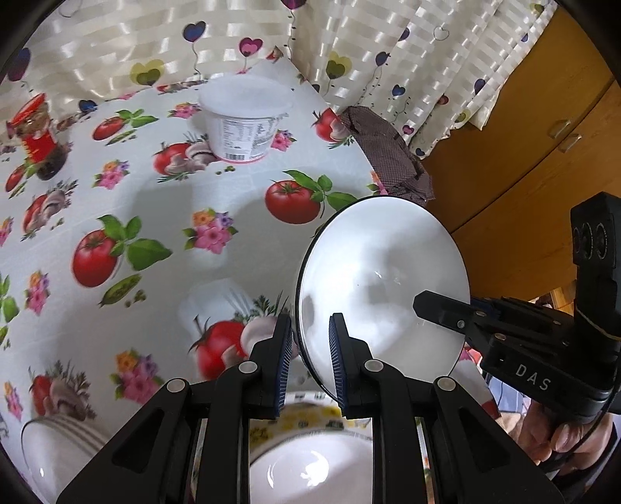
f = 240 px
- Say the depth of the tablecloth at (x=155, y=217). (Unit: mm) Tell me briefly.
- Looks like 221mm.
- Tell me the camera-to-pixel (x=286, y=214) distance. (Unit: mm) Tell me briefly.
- Around 272mm.
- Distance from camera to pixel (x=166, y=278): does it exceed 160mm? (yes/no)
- yes
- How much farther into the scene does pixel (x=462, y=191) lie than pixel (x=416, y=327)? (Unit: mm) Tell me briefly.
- Around 584mm deeper.
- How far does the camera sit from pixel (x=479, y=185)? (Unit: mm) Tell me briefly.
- Estimated at 670mm.
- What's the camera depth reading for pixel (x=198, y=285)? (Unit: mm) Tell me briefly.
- I'd say 210mm.
